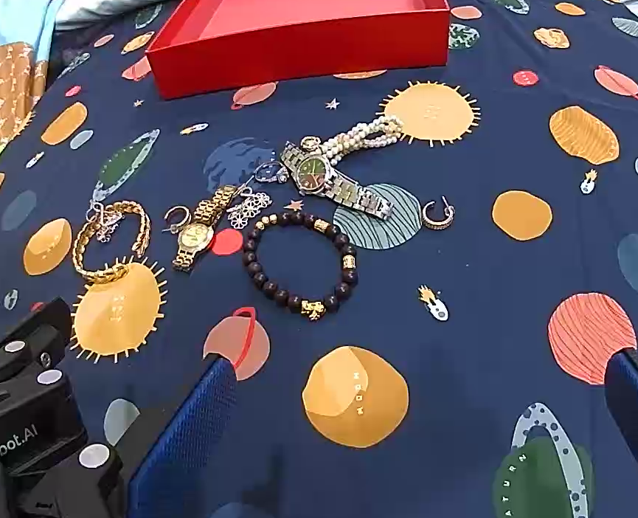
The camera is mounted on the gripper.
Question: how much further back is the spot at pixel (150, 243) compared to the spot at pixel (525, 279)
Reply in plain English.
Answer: It's 5.9 centimetres farther away.

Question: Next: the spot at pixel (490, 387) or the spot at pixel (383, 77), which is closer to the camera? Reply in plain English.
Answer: The spot at pixel (490, 387) sits closer.

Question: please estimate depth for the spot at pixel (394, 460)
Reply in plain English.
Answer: I'd say 17.6 centimetres.

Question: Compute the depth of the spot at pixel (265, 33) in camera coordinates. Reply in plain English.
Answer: Around 30.8 centimetres.

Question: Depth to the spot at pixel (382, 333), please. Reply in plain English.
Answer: Maybe 21.1 centimetres.

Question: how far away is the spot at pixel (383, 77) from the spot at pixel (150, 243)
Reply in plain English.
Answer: About 20.6 centimetres apart.

